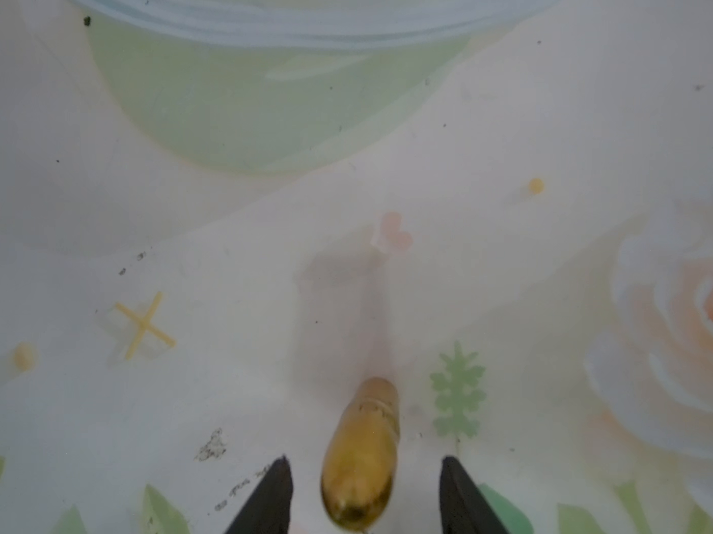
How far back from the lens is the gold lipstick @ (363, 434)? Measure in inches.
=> The gold lipstick @ (363, 434) appears at a camera distance of 3.4 inches.
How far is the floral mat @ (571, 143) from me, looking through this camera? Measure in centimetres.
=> From the lens, the floral mat @ (571, 143) is about 13.8 centimetres away.
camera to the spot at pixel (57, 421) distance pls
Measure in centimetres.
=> The camera sees the spot at pixel (57, 421) at a depth of 16.3 centimetres.
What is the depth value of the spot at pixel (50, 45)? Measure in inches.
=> The spot at pixel (50, 45) sits 7.0 inches from the camera.
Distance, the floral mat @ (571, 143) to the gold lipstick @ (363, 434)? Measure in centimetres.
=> From the floral mat @ (571, 143) to the gold lipstick @ (363, 434) it is 13.2 centimetres.
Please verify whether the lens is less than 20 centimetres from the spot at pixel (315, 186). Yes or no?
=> Yes.
